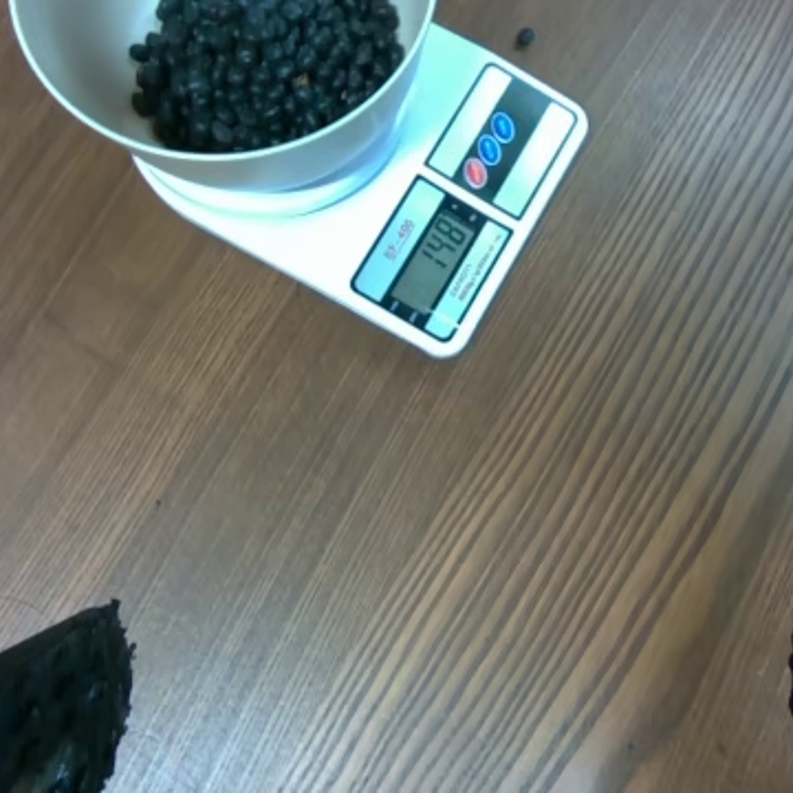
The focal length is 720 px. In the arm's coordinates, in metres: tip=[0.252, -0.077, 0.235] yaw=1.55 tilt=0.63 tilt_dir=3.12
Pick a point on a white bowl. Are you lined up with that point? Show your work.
White bowl: pixel (75, 34)
Spot straight below the gripper: (473, 558)
Offset right in the picture ≈ -0.169 m
Offset up in the picture ≈ 0.217 m
Picture right, in the arm's axes = (cos(yaw), sin(yaw)) = (cos(1.55), sin(1.55)) = (0.021, 1.000)
Picture up, in the arm's axes = (-sin(yaw), cos(yaw)) = (-1.000, 0.021)
Move = offset right * picture right + offset up * picture up = -0.169 * (0.021, 1.000) + 0.217 * (-1.000, 0.021) = (-0.221, -0.164) m
Target = tip + move = (0.252, -0.077) + (-0.221, -0.164) = (0.031, -0.241) m
Length of the move = sqrt((-0.221)^2 + (-0.164)^2) = 0.275 m
Lined up (within 0.02 m)? 0.275 >= 0.02, so no
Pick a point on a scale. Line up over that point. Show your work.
Scale: pixel (399, 239)
Spot straight below the gripper: (473, 558)
Offset right in the picture ≈ -0.037 m
Offset up in the picture ≈ 0.151 m
Picture right, in the arm's axes = (cos(yaw), sin(yaw)) = (cos(1.55), sin(1.55)) = (0.021, 1.000)
Picture up, in the arm's axes = (-sin(yaw), cos(yaw)) = (-1.000, 0.021)
Move = offset right * picture right + offset up * picture up = -0.037 * (0.021, 1.000) + 0.151 * (-1.000, 0.021) = (-0.152, -0.034) m
Target = tip + move = (0.252, -0.077) + (-0.152, -0.034) = (0.100, -0.111) m
Length of the move = sqrt((-0.152)^2 + (-0.034)^2) = 0.156 m
Lined up before the move (within 0.02 m)? 0.156 >= 0.02, so no
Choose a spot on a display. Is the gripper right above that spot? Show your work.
Display: pixel (448, 234)
Spot straight below the gripper: (473, 558)
Offset right in the picture ≈ -0.014 m
Offset up in the picture ≈ 0.157 m
Picture right, in the arm's axes = (cos(yaw), sin(yaw)) = (cos(1.55), sin(1.55)) = (0.021, 1.000)
Picture up, in the arm's axes = (-sin(yaw), cos(yaw)) = (-1.000, 0.021)
Move = offset right * picture right + offset up * picture up = -0.014 * (0.021, 1.000) + 0.157 * (-1.000, 0.021) = (-0.157, -0.011) m
Target = tip + move = (0.252, -0.077) + (-0.157, -0.011) = (0.095, -0.088) m
Length of the move = sqrt((-0.157)^2 + (-0.011)^2) = 0.157 m
Lined up (within 0.02 m)? 0.157 >= 0.02, so no
